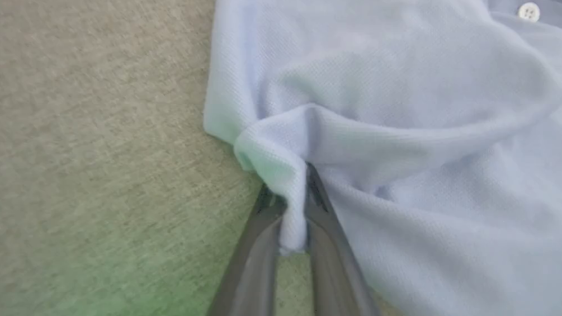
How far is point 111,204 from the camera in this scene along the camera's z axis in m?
0.078

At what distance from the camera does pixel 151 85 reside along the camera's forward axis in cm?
8.8

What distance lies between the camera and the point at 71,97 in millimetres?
82

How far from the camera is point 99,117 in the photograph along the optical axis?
0.269ft

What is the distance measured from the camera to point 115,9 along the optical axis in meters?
0.091

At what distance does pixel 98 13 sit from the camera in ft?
0.293

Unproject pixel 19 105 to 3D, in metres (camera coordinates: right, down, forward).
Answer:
(-0.078, -0.016, 0.078)

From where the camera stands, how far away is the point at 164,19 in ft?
0.312

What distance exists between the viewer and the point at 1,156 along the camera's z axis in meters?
0.074

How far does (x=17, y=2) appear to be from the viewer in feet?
0.274
